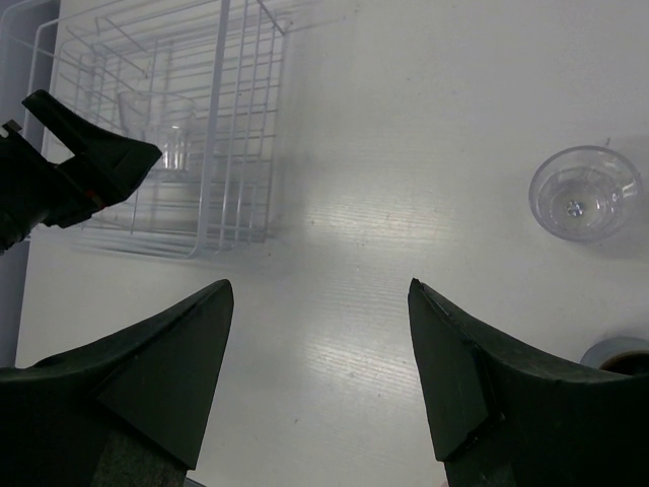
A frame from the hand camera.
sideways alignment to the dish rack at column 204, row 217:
Left: 4 inches
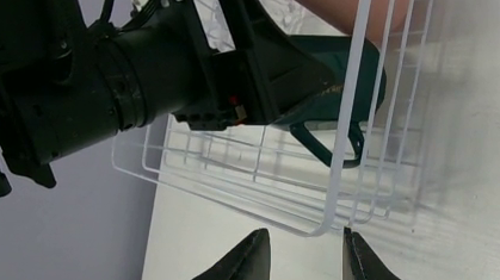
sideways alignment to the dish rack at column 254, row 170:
Left: 3 inches
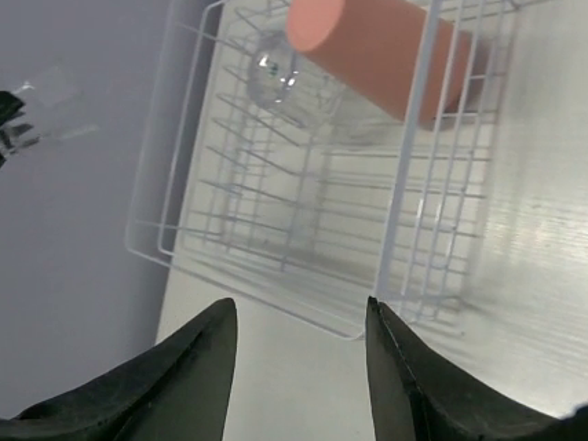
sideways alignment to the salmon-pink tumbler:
Right: 1 inch
